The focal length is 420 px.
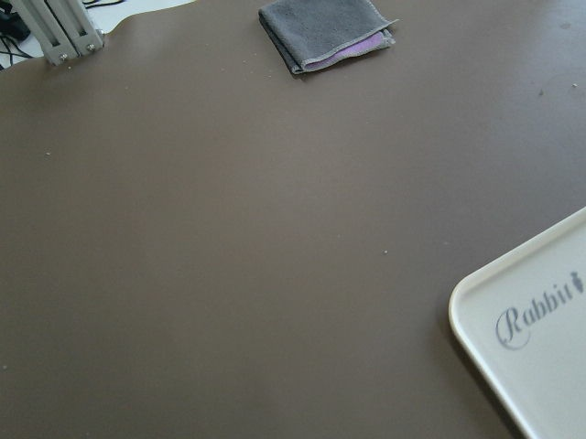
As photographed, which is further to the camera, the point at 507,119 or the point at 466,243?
the point at 507,119

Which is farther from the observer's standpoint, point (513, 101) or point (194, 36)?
point (194, 36)

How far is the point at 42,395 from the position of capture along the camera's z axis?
1.095 ft

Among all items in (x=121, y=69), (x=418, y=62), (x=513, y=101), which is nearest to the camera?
(x=513, y=101)

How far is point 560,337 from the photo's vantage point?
0.320 meters

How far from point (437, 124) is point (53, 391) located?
1.371ft

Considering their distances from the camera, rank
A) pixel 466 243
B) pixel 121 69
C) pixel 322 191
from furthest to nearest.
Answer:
pixel 121 69
pixel 322 191
pixel 466 243

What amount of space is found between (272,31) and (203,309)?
0.334 m

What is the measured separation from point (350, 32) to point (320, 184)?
0.664 ft

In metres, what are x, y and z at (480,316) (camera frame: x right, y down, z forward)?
(0.146, 0.078, 0.332)

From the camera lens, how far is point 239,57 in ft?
1.629

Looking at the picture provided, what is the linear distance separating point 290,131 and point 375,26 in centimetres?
17.3

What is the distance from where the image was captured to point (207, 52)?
505 millimetres

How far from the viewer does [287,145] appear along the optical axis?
16.91 inches

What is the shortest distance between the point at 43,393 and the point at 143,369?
0.265ft

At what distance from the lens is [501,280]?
34.4 cm

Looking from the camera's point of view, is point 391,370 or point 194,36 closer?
point 391,370

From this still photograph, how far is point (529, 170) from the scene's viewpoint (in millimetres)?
394

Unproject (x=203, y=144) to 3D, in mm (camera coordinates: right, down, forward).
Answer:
(-94, -76, 439)

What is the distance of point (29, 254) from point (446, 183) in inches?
15.53

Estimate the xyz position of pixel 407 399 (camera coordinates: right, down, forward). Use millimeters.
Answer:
(84, 134, 312)

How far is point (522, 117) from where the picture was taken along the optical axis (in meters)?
0.422

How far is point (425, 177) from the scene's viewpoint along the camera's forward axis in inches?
15.71
